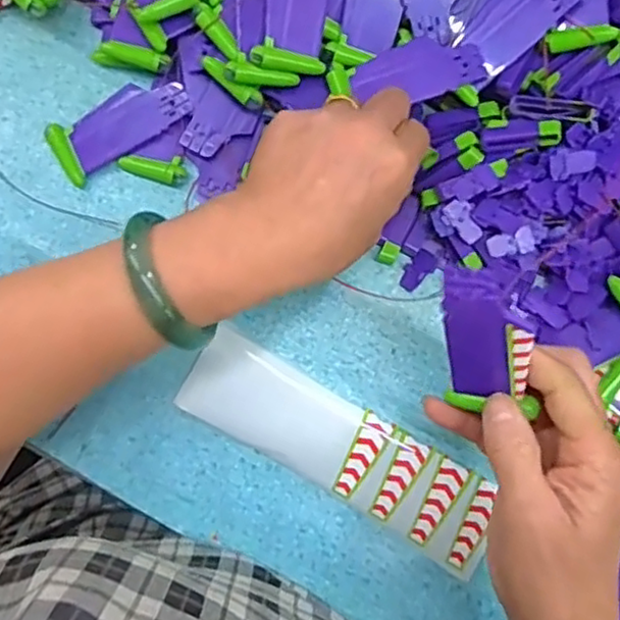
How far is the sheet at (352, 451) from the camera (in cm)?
38.8
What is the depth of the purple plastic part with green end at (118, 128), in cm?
42.4
